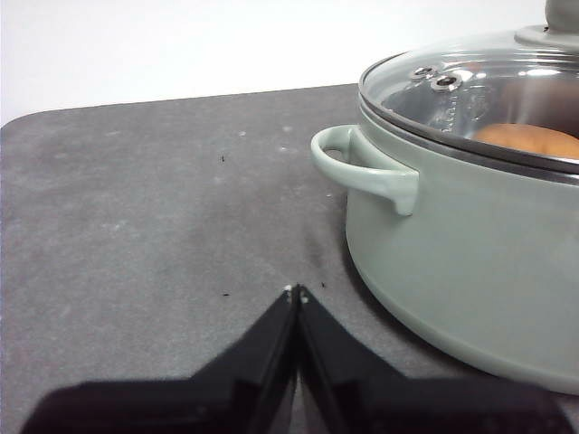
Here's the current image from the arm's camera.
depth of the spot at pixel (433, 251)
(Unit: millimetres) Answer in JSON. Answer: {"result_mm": 209}
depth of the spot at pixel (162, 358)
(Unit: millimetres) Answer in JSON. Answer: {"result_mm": 265}
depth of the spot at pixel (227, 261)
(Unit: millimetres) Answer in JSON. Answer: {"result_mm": 344}
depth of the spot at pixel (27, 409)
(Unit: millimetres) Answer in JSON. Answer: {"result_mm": 238}
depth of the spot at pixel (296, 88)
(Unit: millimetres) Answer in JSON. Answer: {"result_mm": 761}
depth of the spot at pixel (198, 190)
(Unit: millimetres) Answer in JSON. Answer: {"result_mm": 450}
